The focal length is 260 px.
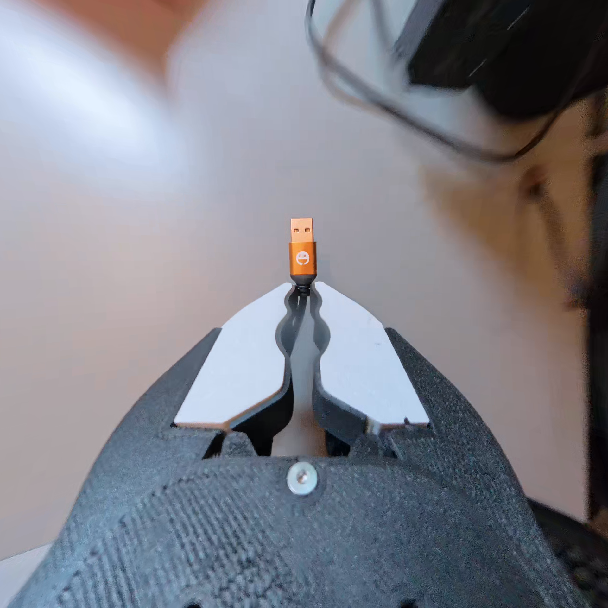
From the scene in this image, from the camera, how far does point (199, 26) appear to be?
0.573 feet

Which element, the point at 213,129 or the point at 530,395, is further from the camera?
the point at 530,395

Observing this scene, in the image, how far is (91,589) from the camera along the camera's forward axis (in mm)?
37

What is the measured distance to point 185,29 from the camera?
173 millimetres

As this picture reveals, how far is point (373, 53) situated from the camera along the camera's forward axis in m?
0.195

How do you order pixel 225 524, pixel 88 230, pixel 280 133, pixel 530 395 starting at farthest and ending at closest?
pixel 530 395 > pixel 280 133 > pixel 88 230 > pixel 225 524

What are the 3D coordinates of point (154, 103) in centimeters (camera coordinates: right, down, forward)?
(-9.8, -13.2, 16.8)

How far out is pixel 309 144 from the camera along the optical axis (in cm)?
18.4

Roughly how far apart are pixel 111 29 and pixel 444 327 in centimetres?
30.4

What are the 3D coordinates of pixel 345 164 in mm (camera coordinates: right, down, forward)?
(30, -102, 187)

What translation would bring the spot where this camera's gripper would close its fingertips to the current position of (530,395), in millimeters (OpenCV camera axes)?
(180, 82, 57)

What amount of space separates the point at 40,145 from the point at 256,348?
0.195 m

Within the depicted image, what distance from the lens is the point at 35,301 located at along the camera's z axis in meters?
0.150

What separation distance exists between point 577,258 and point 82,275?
1.224ft

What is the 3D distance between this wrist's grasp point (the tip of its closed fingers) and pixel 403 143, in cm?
14.7

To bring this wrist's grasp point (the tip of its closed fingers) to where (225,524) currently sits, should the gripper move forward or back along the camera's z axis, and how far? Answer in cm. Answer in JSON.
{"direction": "back", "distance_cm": 10.1}

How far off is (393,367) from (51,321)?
19.1 cm

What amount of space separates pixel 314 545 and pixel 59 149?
23.3 cm

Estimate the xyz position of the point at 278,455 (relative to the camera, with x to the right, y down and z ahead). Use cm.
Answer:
(-1.7, 9.9, 16.8)

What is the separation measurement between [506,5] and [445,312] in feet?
0.528

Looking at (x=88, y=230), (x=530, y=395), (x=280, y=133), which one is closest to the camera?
(x=88, y=230)

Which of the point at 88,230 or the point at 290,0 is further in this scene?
the point at 290,0

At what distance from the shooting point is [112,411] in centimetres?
15.3

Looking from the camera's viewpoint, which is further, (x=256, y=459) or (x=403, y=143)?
(x=403, y=143)

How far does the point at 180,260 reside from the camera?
0.165m

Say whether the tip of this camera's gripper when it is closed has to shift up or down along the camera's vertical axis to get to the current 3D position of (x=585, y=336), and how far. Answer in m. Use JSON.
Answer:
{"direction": "down", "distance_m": 0.037}

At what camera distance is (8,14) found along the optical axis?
0.156 m
